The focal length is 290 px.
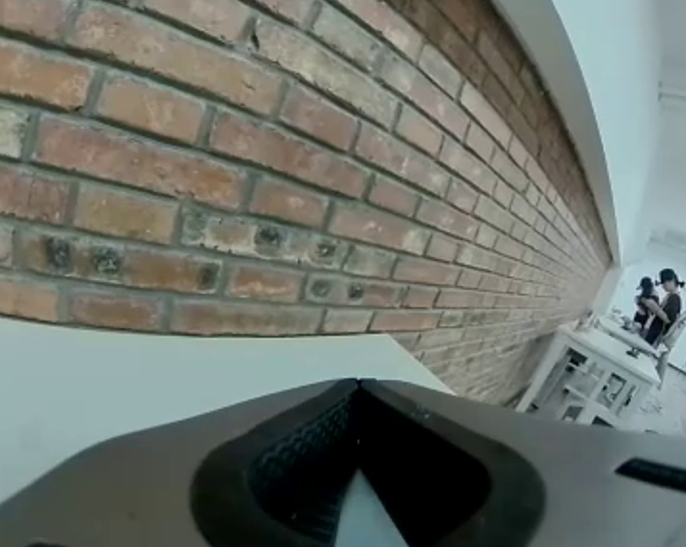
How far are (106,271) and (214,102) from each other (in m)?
0.223

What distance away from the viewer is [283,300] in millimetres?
429

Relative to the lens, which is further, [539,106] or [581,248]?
[581,248]

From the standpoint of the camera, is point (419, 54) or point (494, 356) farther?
point (494, 356)

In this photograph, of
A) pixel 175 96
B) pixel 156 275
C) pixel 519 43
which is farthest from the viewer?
pixel 519 43

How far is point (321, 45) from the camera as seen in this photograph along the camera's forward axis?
0.294m

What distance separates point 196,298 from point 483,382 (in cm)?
129.7

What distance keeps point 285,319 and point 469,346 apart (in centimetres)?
72.2

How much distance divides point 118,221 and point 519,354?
5.714 feet

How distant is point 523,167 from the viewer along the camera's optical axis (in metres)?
0.672

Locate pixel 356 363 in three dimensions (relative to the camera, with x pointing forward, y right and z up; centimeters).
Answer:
(47.5, 2.2, -14.9)

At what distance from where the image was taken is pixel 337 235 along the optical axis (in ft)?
1.421

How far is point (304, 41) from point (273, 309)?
364 millimetres

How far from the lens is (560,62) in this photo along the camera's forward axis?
0.419m

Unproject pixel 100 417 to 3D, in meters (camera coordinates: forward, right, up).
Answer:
(0.220, -0.227, -0.141)

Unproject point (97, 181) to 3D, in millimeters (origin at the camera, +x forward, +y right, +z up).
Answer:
(238, -252, 87)

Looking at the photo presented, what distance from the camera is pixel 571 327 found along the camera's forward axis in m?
1.499

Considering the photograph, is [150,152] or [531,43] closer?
[150,152]

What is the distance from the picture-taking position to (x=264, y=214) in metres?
0.356

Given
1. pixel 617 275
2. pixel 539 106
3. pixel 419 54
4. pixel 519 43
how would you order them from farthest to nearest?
1. pixel 617 275
2. pixel 539 106
3. pixel 519 43
4. pixel 419 54

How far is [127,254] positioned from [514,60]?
788 millimetres

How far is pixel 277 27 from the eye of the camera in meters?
0.260

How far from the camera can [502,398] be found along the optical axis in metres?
1.696
